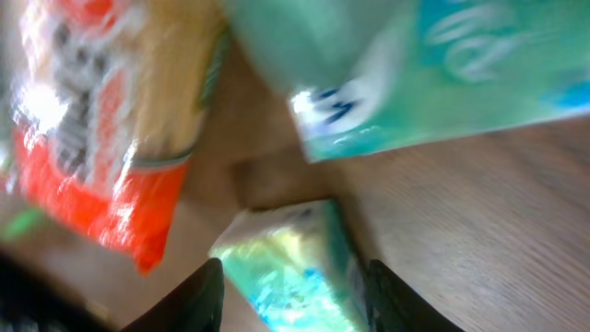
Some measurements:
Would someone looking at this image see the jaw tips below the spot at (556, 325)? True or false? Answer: False.
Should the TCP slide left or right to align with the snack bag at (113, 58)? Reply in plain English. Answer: The snack bag at (113, 58) is positioned to the gripper's left.
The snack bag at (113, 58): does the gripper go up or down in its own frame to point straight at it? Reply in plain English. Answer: In the gripper frame, the vertical direction toward the snack bag at (113, 58) is up.
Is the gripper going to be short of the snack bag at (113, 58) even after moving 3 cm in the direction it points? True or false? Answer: false
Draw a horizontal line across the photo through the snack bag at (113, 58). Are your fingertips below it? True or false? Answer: True.
